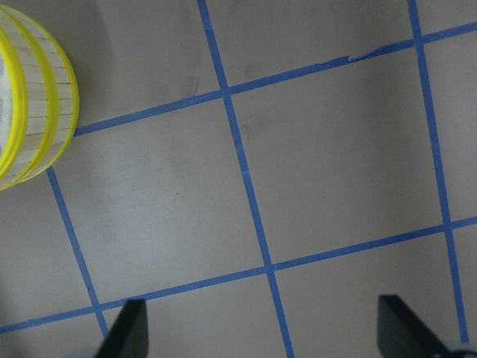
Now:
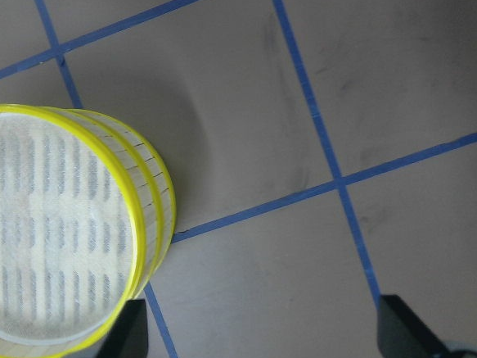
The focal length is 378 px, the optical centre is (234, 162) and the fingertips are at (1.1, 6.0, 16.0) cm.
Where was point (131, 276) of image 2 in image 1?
[9, 140]
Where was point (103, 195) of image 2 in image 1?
out of view
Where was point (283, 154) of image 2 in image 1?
[177, 62]
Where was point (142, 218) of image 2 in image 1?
[25, 90]
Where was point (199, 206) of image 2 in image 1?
[100, 104]
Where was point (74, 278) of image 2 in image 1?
out of view
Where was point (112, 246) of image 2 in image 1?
[4, 118]
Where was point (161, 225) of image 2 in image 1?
[54, 108]
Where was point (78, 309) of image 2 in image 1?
out of view
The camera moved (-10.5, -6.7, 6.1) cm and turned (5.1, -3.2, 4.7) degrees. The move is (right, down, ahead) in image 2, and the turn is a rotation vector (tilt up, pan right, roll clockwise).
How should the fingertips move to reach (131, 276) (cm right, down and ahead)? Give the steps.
In image 1: (9, 140)
Lens distortion: small
With the camera's turn undone = (9, 140) rotated by (-5.1, 3.2, -4.7) degrees = (37, 191)
Shift in x = 37 − 131 = -94 px
Pixels from centre = 37 − 234 = -197 px
Depth = (focal length × move right − pixels from centre × move ahead) / shift = (378 × (-10.5) − (-197) × 6.1) / (-94) = (-3969 − (-1201.7)) / (-94) = -2767.3 / (-94) = 29.4 cm
Right of the camera = (x − centre x) × depth / focal length = (131 − 234) × 29.4 / 378 = -8.0 cm
Down from the camera = (y − centre y) × depth / focal length = (276 − 162) × 29.4 / 378 = 8.9 cm
From the fingertips = (right, down, depth) − fingertips = (-8.0, 8.9, 29.4) − (1.1, 6.0, 16.0) = (-9.1, 2.9, 13.4) cm
Between the fingers? no
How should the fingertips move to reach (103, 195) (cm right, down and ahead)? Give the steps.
In image 1: out of view, so can't triangulate
Depth ≈ 33.4 cm
Right of the camera = (x − centre x) × depth / focal length = (103 − 234) × 33.4 / 378 = -11.6 cm
Down from the camera = (y − centre y) × depth / focal length = (195 − 162) × 33.4 / 378 = 2.9 cm
From the fingertips = (right, down, depth) − fingertips = (-11.6, 2.9, 33.4) − (1.1, 6.0, 16.0) = (-12.7, -3.1, 17.4) cm
Between the fingers? no
